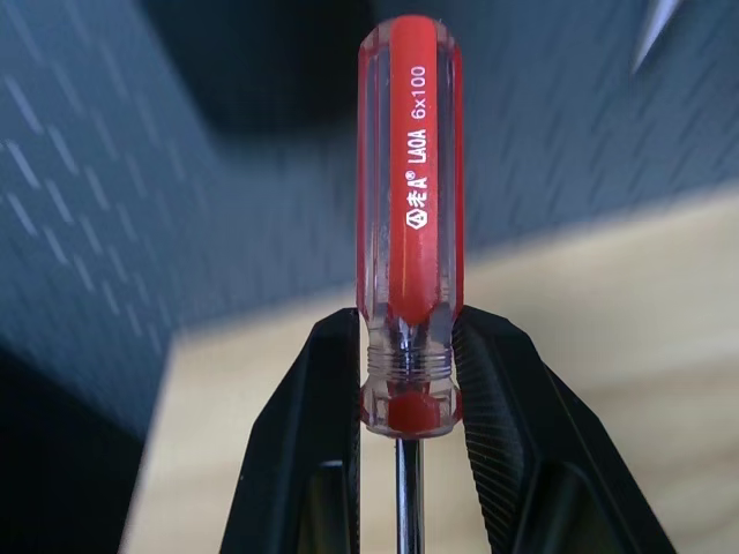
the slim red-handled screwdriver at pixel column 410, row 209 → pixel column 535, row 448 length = 5 cm.
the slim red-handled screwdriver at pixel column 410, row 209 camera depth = 9 cm.
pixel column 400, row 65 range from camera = 10 cm.
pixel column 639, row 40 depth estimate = 20 cm.
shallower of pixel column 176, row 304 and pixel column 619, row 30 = Pixel column 619, row 30.
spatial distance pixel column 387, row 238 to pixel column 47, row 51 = 19 cm.
